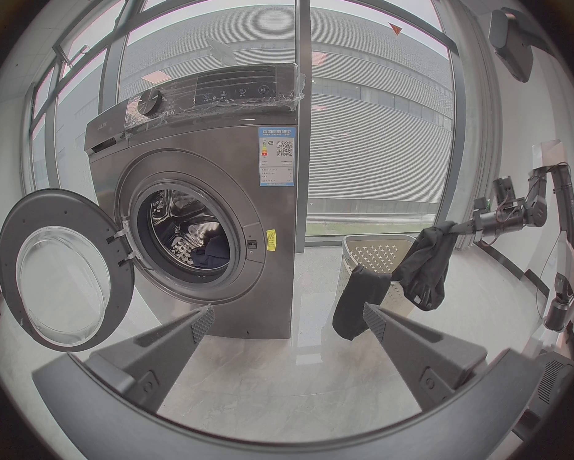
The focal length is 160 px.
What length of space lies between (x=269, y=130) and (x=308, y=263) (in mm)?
892

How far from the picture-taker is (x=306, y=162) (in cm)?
87.4

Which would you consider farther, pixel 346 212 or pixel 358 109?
pixel 346 212

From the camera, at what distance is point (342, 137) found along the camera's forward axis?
37.24 inches

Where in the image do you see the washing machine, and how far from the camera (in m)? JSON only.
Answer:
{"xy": [237, 175], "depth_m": 0.289}

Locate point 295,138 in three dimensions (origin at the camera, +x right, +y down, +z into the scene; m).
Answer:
(0.015, -0.164, 0.263)

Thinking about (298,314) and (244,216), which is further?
(298,314)

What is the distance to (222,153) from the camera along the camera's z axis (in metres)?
0.268

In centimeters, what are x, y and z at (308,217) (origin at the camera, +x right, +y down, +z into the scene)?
(16.2, -9.3, 119.5)

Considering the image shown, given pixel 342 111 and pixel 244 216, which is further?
pixel 342 111

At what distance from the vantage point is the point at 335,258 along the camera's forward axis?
1.083 meters

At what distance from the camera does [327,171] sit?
104.8 cm

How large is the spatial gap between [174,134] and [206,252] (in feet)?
1.293

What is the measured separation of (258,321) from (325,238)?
861mm

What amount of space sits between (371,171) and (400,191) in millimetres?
349

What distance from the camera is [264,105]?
0.740 ft

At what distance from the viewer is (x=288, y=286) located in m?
0.422

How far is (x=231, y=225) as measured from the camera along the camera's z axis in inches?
13.45
